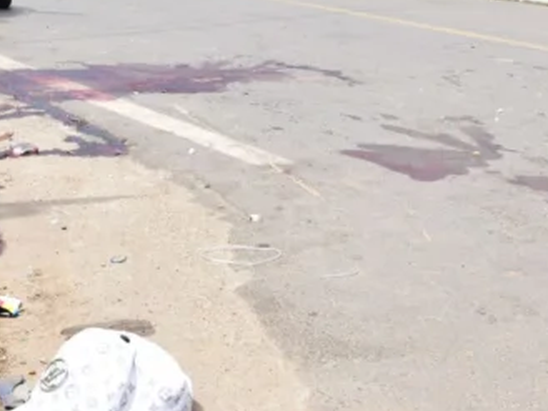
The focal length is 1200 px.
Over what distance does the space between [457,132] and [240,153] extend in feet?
3.62

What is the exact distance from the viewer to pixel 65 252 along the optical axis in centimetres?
382

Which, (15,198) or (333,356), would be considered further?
(15,198)

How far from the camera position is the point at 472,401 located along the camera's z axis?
113 inches

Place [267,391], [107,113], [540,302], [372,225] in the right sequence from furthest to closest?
[107,113] → [372,225] → [540,302] → [267,391]

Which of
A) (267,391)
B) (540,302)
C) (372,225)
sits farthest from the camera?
(372,225)

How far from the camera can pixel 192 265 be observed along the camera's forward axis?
12.2 feet

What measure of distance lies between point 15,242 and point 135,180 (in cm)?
79

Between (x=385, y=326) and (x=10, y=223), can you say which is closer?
(x=385, y=326)

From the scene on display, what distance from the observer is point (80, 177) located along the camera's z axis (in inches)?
182

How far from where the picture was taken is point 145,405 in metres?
2.67

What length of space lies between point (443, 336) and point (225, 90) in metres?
3.18

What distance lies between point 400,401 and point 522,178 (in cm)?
208

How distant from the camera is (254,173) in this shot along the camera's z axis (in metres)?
4.68

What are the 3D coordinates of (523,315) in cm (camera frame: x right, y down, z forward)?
(70, 31, 338)

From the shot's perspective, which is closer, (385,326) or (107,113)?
(385,326)

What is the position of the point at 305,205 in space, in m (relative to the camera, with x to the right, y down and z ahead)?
(0.11, 0.00, 4.31)

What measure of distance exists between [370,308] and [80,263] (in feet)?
3.05

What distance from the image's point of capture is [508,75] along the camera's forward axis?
6876 millimetres

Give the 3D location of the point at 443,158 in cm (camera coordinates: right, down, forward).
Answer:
(71, -19, 499)

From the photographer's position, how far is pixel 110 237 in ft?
13.0

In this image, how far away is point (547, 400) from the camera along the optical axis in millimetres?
2880

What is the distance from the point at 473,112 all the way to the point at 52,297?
3.00m
